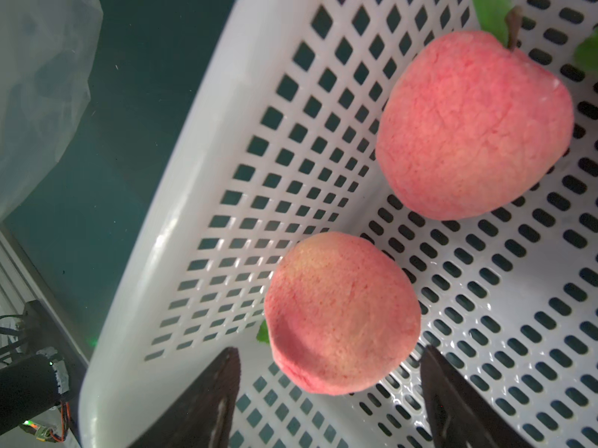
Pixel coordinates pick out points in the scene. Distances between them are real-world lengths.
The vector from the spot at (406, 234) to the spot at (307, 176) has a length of 75 mm.
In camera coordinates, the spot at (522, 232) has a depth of 121 mm.
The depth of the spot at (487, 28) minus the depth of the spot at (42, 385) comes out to -234 mm.
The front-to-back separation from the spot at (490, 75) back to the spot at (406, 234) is 79 mm.
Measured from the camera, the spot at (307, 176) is 115 mm away.
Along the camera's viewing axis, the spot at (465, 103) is 73 mm out.
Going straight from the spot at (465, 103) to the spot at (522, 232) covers 91 mm.
